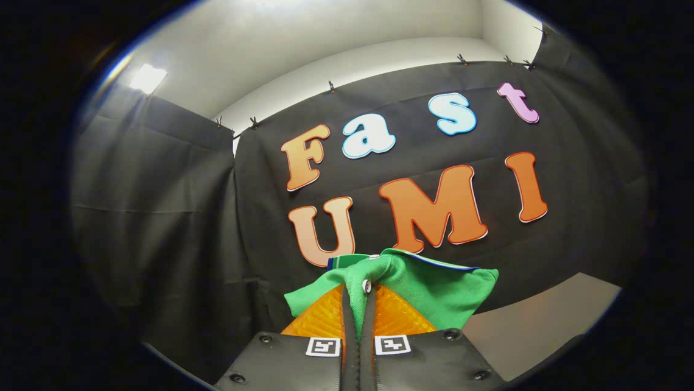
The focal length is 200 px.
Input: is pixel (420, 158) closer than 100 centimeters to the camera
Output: yes
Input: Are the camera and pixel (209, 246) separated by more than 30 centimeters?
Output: yes
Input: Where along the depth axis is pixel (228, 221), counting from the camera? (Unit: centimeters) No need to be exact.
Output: That's 81 centimeters.
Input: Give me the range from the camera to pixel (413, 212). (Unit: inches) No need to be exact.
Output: It's 26 inches away.
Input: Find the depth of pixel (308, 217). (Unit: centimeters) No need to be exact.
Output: It's about 83 centimeters away.
